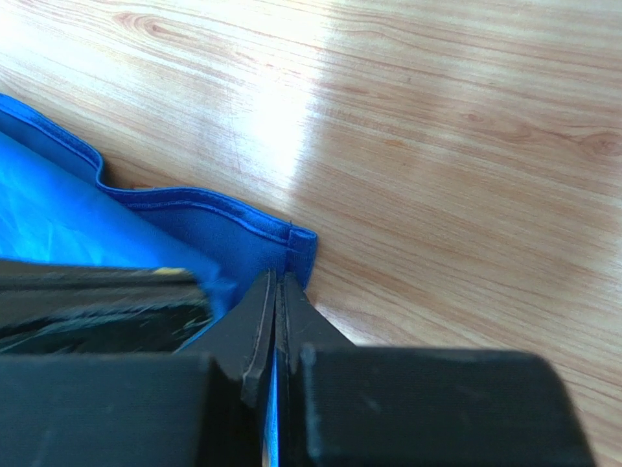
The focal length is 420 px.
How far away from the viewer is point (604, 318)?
0.110m

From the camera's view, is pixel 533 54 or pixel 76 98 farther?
pixel 76 98

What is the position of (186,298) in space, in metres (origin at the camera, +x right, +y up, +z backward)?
(-0.033, -0.017, -0.109)

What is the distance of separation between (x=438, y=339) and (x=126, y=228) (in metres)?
0.115

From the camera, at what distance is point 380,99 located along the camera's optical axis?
0.390 ft

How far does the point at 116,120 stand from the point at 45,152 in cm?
5.0

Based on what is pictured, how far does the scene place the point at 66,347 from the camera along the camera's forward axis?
8.6cm

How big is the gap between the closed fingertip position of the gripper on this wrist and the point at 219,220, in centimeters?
3.1

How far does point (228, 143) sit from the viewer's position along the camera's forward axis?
0.149 meters

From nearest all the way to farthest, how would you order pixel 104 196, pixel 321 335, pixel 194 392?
pixel 194 392
pixel 321 335
pixel 104 196

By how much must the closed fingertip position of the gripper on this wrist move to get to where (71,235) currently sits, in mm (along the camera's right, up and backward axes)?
(-85, 16, -14)

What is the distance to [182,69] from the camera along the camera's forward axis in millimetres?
148

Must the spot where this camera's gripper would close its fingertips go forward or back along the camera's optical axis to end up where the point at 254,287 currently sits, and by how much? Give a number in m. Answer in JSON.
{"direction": "back", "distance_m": 0.025}

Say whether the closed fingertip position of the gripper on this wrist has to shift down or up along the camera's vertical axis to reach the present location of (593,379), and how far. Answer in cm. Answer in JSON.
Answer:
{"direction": "down", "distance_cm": 2.2}

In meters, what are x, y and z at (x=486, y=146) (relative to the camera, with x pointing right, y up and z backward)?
(0.044, 0.022, -0.110)

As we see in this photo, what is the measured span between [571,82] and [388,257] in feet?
0.210

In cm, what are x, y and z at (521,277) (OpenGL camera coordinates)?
(5.6, -1.2, -11.6)

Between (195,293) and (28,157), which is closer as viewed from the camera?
(195,293)

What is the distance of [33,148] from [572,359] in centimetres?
23.4

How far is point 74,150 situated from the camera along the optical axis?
0.186 m

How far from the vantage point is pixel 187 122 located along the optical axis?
0.155 meters

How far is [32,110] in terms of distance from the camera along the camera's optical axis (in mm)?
197

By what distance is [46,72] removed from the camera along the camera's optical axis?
188 millimetres

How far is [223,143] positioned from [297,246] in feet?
0.152

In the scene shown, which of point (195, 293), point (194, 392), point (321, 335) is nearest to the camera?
point (194, 392)

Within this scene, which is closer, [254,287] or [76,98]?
[254,287]

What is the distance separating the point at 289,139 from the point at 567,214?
0.080 metres
